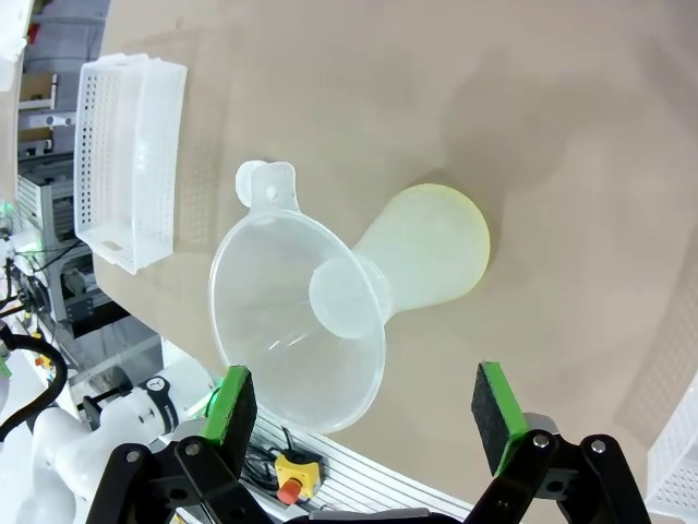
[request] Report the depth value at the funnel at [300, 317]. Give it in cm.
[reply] I'd say 21.4 cm.
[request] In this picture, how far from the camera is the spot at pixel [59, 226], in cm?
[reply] 132.9 cm.
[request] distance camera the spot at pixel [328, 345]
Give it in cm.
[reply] Around 20.8 cm.
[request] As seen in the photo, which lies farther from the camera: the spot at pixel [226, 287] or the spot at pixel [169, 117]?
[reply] The spot at pixel [169, 117], it's more distant.
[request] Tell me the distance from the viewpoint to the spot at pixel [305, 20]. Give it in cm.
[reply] 34.9 cm or so.
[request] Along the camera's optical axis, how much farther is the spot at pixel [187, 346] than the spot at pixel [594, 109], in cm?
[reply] Depth difference is 32.0 cm.
